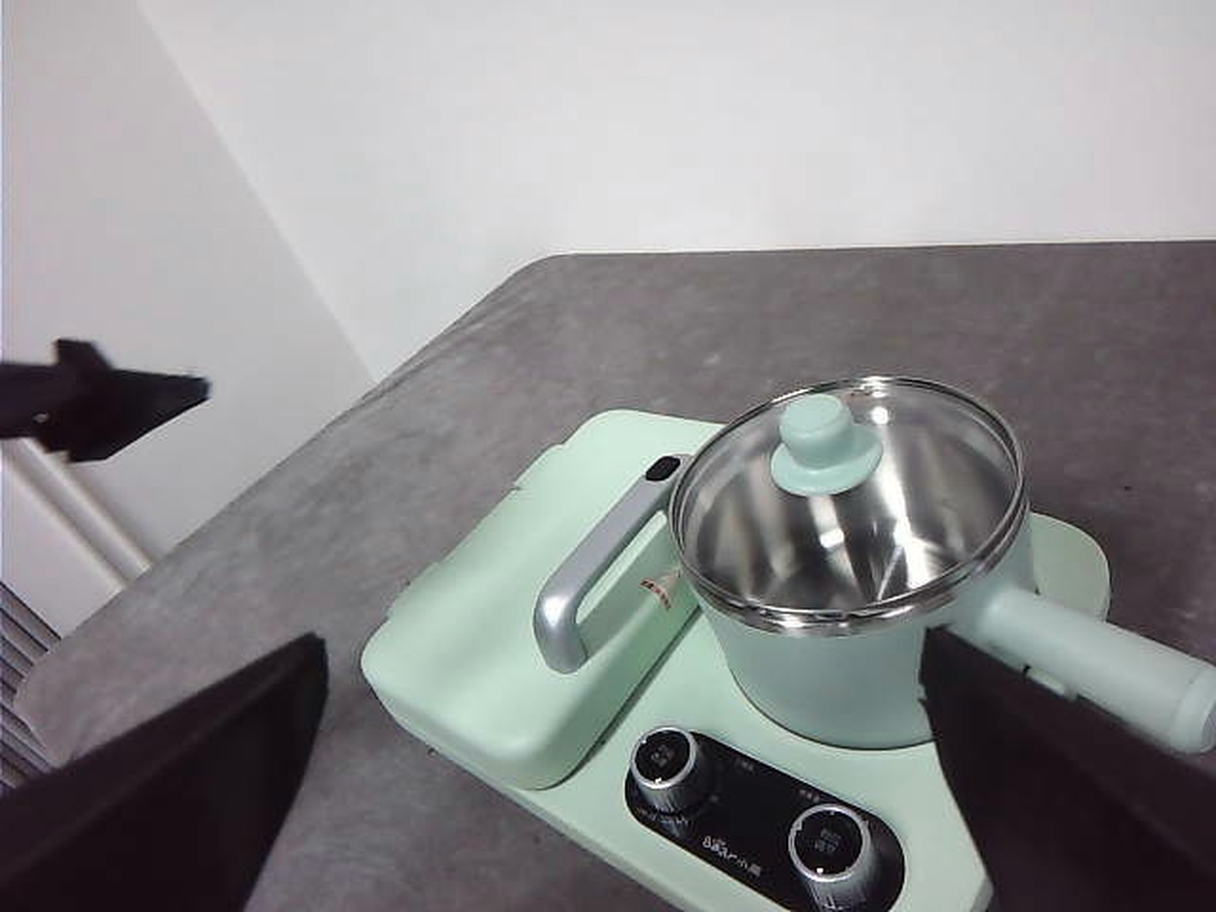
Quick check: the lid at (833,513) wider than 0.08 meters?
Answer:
yes
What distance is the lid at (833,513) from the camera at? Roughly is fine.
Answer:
40 centimeters
